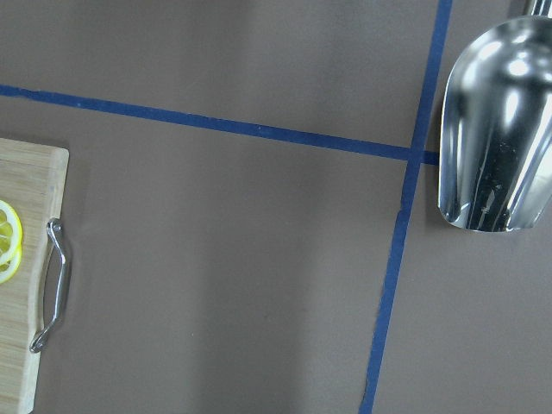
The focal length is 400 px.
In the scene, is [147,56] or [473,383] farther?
[147,56]

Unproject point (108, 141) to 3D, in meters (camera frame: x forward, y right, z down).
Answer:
(0.346, -0.146, -0.055)

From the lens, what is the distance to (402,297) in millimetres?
316

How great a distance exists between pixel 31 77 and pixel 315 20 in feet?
0.833

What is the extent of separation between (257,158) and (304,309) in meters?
0.130

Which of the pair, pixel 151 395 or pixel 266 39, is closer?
pixel 266 39

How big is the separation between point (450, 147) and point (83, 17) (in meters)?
0.324

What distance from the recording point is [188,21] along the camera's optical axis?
0.334 meters

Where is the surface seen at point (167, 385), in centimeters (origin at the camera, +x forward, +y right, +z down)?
(34.4, -9.4, 15.5)

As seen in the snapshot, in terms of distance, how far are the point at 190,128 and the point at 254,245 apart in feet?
0.368

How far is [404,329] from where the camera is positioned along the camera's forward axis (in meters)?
0.317

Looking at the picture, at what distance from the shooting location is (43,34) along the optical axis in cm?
35.1

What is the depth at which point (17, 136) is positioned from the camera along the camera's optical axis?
1.171 ft

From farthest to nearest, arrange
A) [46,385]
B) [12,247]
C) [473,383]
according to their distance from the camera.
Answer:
[46,385] > [12,247] > [473,383]

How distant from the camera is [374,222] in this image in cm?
31.8

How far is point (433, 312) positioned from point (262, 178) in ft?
0.567

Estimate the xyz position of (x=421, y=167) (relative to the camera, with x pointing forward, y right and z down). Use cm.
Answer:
(31.2, 11.3, -3.0)

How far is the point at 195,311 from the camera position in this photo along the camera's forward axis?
0.340 metres

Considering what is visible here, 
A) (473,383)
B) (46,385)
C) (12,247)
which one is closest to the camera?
(473,383)

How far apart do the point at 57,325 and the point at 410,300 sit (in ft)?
1.005

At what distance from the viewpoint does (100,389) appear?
35.2 cm

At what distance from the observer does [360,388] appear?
322mm

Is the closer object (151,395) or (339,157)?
(339,157)
